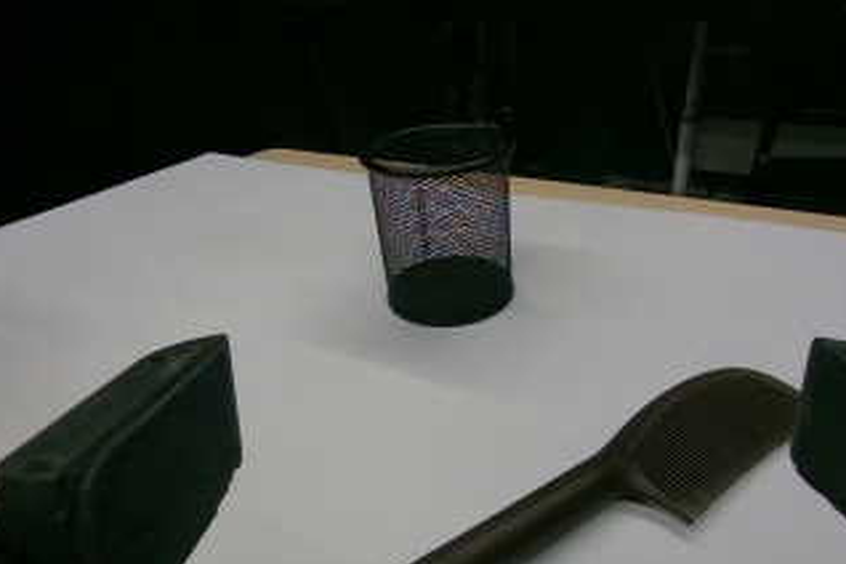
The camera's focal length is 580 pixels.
An arm moving in from the image's left side grabs the first object it reaches horizontally. Which is it, the comb or the cup? Answer in JSON.
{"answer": "the cup"}

Measuring x from the photo's centre, increasing to the left, is the comb's horizontal error positive or negative? Answer in JSON.
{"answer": "negative"}

